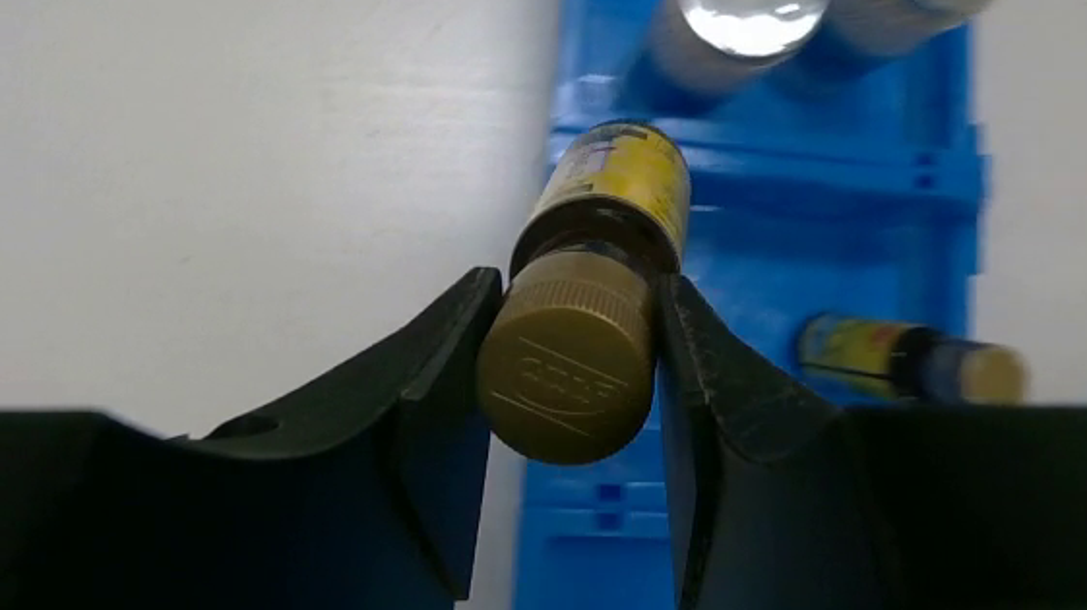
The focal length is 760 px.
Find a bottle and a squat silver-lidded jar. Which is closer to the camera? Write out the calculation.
Bottle: at (566, 359), depth ≈ 11.7 cm
Squat silver-lidded jar: at (743, 6), depth ≈ 29.2 cm
Depths: 11.7 < 29.2
Answer: bottle
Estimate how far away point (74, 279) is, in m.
0.39
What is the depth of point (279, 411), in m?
0.08
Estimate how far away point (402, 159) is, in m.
0.42
